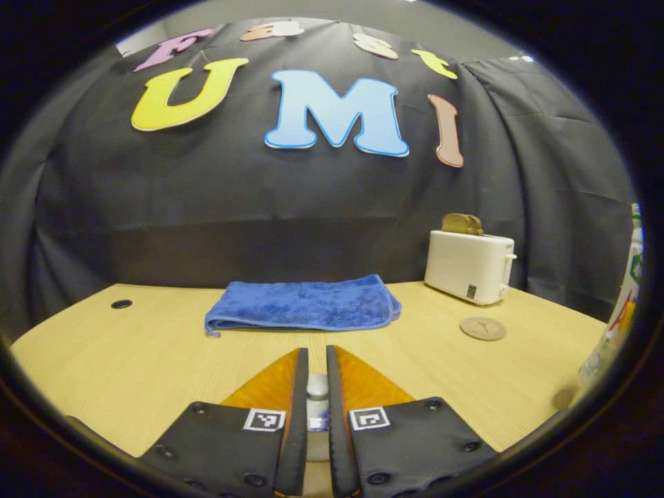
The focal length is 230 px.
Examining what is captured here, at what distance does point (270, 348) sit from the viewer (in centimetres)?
30.3

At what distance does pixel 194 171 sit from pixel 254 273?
348 millimetres

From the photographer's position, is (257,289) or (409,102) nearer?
(257,289)

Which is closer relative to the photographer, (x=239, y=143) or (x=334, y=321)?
(x=334, y=321)

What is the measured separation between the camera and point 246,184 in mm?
495

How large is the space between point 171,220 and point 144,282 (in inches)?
9.99

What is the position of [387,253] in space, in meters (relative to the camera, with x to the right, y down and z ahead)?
(0.158, 0.013, 0.609)

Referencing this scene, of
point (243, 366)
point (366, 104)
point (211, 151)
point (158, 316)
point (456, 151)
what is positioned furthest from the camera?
point (456, 151)

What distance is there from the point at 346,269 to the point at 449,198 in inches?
16.97

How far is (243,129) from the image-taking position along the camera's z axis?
466 mm

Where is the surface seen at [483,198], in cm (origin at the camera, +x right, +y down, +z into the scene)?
(57.6, -22.0, 66.9)

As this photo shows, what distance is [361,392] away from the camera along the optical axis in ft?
0.271

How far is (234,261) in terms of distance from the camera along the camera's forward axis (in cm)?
52.7

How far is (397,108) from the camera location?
0.559 meters

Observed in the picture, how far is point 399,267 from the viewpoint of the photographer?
0.627 metres

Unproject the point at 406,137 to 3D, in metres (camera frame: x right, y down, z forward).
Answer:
(0.238, -0.390, 0.575)

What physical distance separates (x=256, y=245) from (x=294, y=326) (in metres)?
0.270

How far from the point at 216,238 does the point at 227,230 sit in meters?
0.036

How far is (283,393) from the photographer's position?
8.0 cm

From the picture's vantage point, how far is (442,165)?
2.028 ft

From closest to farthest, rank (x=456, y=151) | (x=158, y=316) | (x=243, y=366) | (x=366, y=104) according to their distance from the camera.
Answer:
(x=243, y=366) → (x=158, y=316) → (x=366, y=104) → (x=456, y=151)

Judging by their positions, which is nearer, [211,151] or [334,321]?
[334,321]

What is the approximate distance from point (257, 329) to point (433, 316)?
14.14 inches
